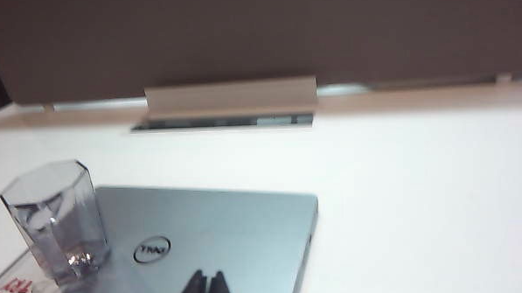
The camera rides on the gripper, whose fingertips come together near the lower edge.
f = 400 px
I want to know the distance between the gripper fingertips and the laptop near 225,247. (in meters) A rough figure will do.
~0.33m

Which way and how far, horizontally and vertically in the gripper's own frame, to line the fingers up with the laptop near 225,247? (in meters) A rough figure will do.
0.02m to the left, then 0.24m down

